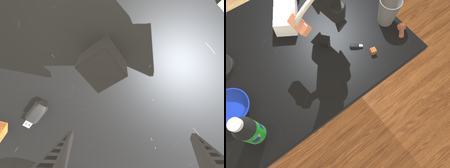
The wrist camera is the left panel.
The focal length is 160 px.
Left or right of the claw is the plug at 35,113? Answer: Left.
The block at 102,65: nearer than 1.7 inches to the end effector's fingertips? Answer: Nope.
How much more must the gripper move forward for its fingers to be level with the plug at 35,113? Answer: 1.6 inches.
